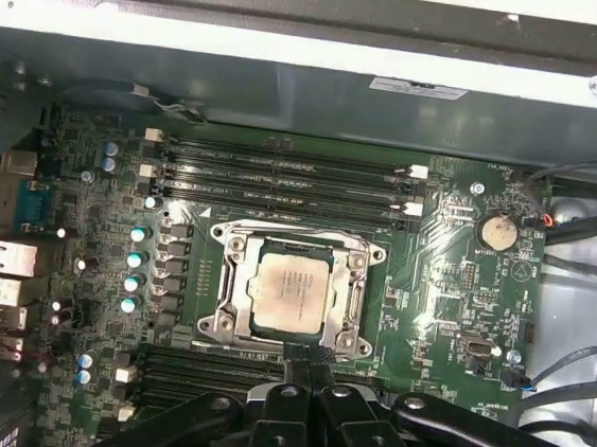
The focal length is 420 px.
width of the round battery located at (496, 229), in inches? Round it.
1
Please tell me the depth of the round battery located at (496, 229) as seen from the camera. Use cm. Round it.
24
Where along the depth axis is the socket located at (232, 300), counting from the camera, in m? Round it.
0.25
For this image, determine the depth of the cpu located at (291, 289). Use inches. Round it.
10
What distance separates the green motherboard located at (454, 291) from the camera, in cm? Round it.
25
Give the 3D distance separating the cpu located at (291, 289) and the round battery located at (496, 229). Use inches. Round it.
5
